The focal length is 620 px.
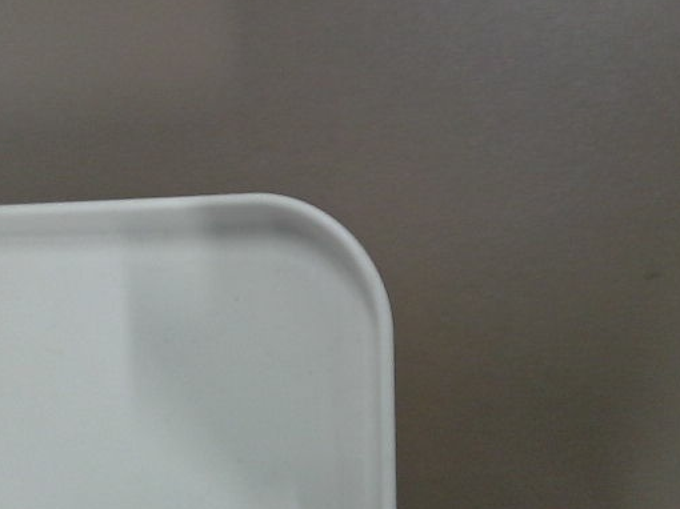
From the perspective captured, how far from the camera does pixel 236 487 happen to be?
0.197 meters

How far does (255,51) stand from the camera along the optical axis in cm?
24.6

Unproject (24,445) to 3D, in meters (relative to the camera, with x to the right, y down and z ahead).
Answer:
(-0.106, 0.065, 0.208)

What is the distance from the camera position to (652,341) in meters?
0.214

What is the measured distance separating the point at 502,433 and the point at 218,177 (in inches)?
5.80

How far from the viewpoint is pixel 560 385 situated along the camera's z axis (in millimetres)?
221

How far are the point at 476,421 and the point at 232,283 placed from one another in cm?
10.3

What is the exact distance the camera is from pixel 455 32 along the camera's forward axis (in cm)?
22.7

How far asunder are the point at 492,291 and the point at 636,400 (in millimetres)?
61

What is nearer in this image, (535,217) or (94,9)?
(535,217)

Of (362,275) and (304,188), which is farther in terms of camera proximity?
(304,188)

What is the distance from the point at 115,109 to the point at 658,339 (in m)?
0.229

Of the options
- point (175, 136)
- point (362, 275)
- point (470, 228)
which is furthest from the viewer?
point (175, 136)

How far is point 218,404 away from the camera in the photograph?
201 mm

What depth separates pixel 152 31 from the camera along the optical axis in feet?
0.839

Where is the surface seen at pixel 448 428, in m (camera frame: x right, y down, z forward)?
(0.040, 0.065, 0.230)

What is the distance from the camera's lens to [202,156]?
0.252 m

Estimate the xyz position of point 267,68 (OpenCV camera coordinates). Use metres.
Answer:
(-0.029, -0.074, 0.245)

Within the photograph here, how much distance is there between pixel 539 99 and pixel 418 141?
0.045 metres

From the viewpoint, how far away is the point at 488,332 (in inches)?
8.92

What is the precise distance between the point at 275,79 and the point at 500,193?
0.323 ft

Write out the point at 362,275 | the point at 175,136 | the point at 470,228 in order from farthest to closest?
the point at 175,136 > the point at 470,228 > the point at 362,275

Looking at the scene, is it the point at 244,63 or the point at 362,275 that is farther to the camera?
the point at 244,63
